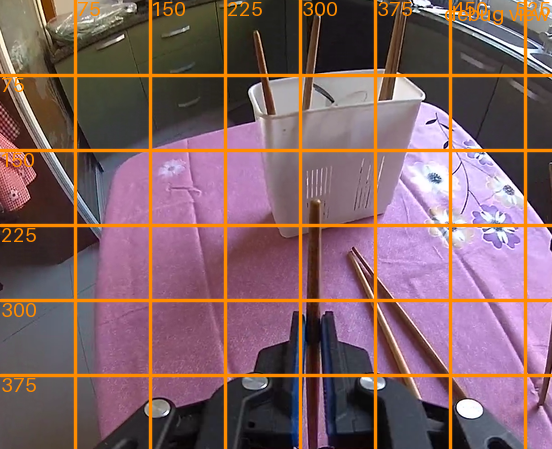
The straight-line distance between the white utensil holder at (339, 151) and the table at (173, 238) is 22.0 cm.
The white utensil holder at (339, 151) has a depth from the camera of 25.7 cm.
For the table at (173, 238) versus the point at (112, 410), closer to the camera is the point at (112, 410).
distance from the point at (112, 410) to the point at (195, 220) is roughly 24.0 cm
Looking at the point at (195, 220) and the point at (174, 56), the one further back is the point at (174, 56).
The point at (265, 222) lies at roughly 36.1 cm from the camera.
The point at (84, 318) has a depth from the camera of 108.6 cm.
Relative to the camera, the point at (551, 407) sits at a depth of 17.7 cm.
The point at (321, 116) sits 22.4 cm from the camera.
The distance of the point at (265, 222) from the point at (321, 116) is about 16.5 cm.
